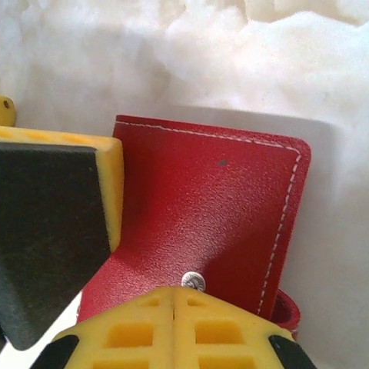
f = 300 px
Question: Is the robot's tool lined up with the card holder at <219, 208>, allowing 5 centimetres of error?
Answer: yes

